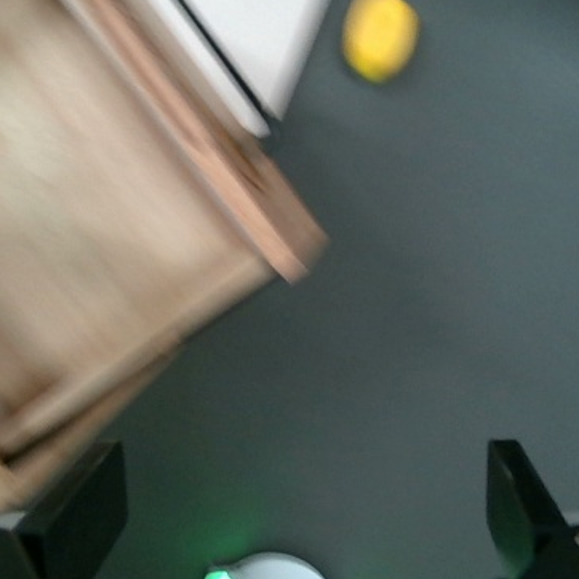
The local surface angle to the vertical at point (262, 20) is 89 degrees.
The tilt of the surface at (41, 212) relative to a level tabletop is 3 degrees.
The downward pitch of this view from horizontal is 73 degrees.
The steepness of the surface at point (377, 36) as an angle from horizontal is 8 degrees.
